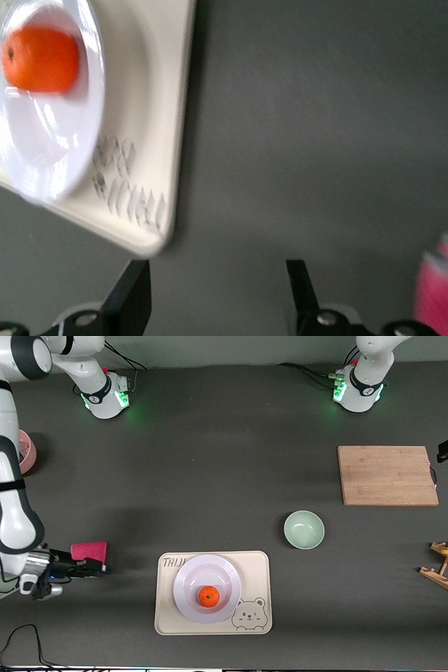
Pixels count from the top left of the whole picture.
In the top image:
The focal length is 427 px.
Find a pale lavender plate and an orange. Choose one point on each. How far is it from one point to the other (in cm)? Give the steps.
Pale lavender plate: at (45, 147), depth ≈ 46.9 cm
Orange: at (41, 58), depth ≈ 38.5 cm
Difference in the image plane ≈ 9.0 cm
Depth difference = 46.9 - 38.5 = 8.4 cm
Distance = √(difference in the image plane² + depth difference²) = √(9.0² + 8.4²) = 12.3 cm
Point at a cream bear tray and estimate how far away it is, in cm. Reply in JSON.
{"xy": [155, 15], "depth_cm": 35.6}
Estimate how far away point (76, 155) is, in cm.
41.6
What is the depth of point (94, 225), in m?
0.404
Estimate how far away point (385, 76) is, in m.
0.240
